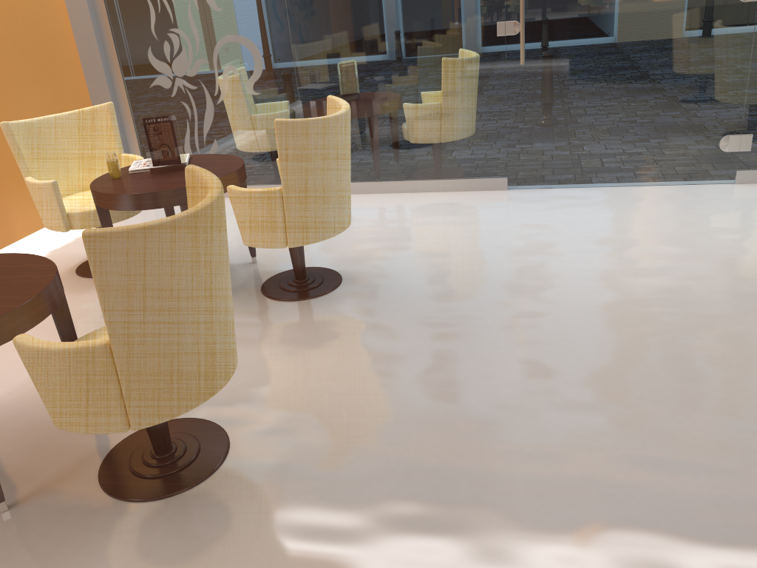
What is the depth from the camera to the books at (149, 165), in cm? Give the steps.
Edge pixels: (129, 167), (189, 159)
Actual size across the view: about 36.9 cm
Size in the image = sqrt((189 - 129)^2 + (167 - 159)^2) = 61 px
Focal length: about 660 px
Distance = focal length * actual size / size in the image = 660 * 36.9 / 61 = 399.2 cm
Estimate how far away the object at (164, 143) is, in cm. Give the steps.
Edge pixels: (158, 115), (166, 166)
Actual size across the view: about 29.6 cm
Size in the image = sqrt((166 - 158)^2 + (166 - 115)^2) = 52 px
Distance = focal length * actual size / size in the image = 660 * 29.6 / 52 = 375.7 cm
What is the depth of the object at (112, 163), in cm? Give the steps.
Edge pixels: (109, 152), (117, 178)
Actual size across the view: about 15.6 cm
Size in the image = sqrt((117 - 109)^2 + (178 - 152)^2) = 27 px
Distance = focal length * actual size / size in the image = 660 * 15.6 / 27 = 381.3 cm
